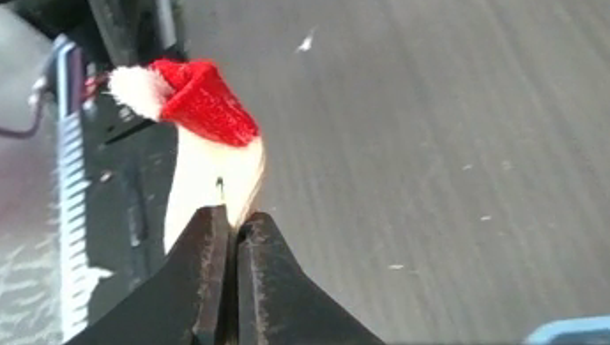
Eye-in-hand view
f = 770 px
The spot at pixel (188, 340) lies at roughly 82 millimetres from the camera.
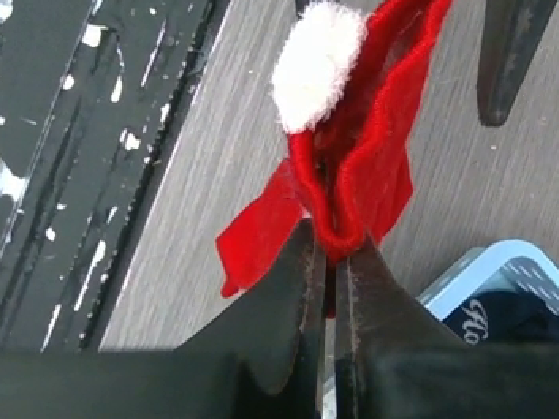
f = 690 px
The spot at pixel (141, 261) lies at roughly 399 millimetres from the camera.
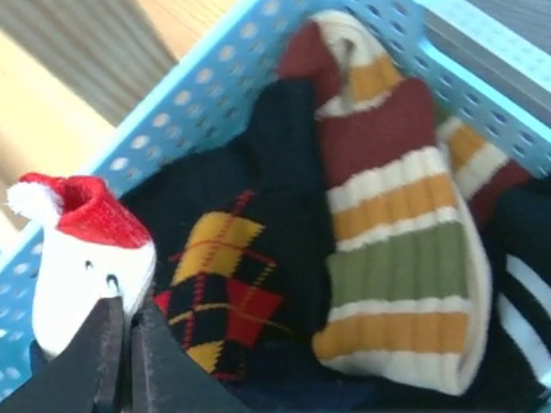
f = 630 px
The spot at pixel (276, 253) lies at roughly 311 millimetres from the camera.
